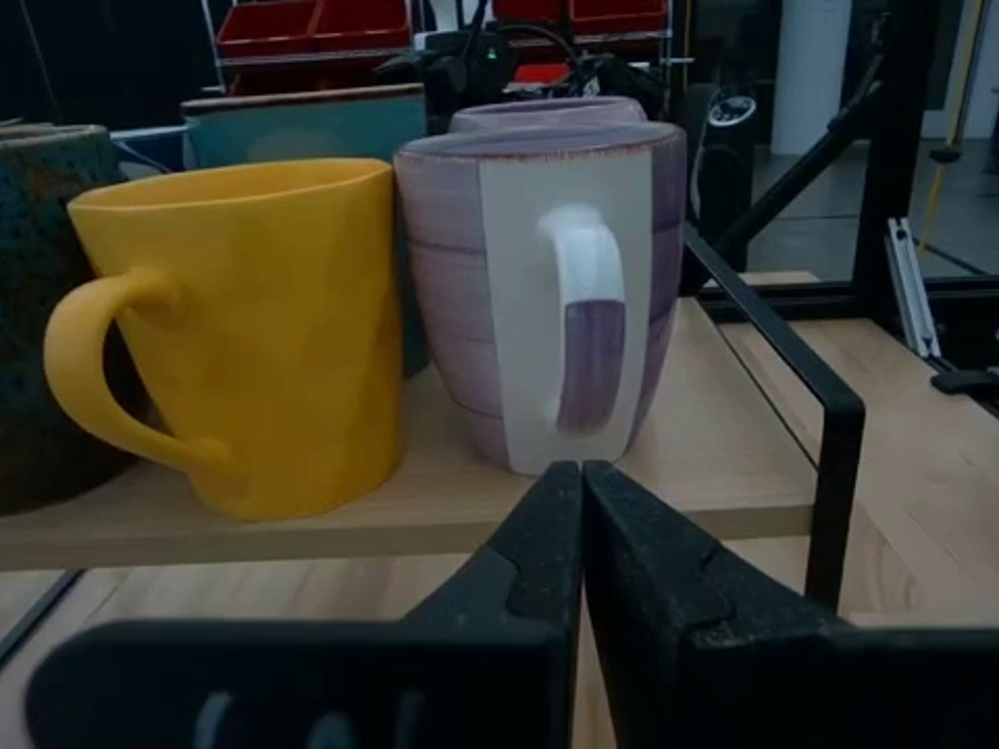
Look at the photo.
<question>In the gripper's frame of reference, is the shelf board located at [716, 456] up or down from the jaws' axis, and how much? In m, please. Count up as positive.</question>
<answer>-0.05</answer>
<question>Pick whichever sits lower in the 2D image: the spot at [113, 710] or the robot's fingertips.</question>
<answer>the spot at [113, 710]</answer>
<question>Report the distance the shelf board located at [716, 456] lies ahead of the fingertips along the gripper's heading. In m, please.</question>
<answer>0.11</answer>
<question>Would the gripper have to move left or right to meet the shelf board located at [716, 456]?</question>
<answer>right</answer>
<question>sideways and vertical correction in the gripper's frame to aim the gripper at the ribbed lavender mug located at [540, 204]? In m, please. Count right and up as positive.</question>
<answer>(-0.01, 0.04)</answer>
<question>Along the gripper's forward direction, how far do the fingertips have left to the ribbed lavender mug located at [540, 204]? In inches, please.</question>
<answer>4</answer>
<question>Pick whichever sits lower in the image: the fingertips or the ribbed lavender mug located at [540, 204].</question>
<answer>the fingertips</answer>
